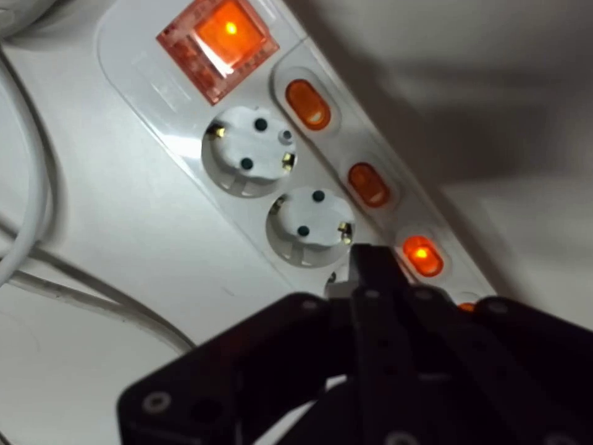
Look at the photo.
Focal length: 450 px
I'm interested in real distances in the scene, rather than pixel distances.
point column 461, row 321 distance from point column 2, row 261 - 222 mm
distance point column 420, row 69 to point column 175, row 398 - 178 mm
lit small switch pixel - column 423, row 254
